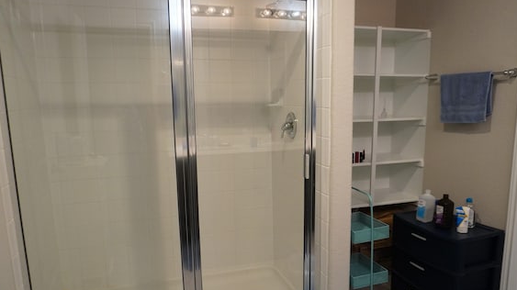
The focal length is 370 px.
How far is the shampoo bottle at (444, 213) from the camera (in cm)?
234.8
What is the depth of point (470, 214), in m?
2.334
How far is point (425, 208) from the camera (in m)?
2.480
